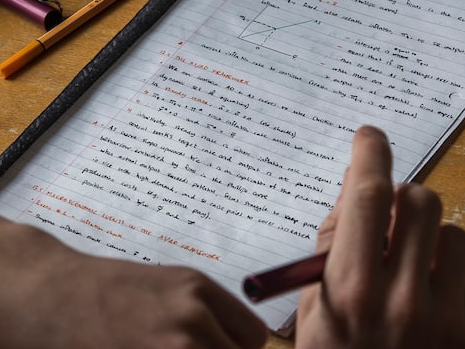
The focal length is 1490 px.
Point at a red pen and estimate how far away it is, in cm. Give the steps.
Position in the image: (284, 278)
Edge pixels: (244, 291), (327, 256)
Size in pixels = sqrt((327 - 244)**2 + (291 - 256)**2) = 90 px
Real size ~ 3.9 cm
Depth = focal length * real size / size in pixels = 1490 * 3.9 / 90 = 64.6 cm
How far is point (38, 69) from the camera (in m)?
0.843
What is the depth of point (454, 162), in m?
0.764
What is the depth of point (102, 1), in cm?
87.1
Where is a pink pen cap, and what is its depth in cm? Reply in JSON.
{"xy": [21, 0], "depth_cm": 87.4}
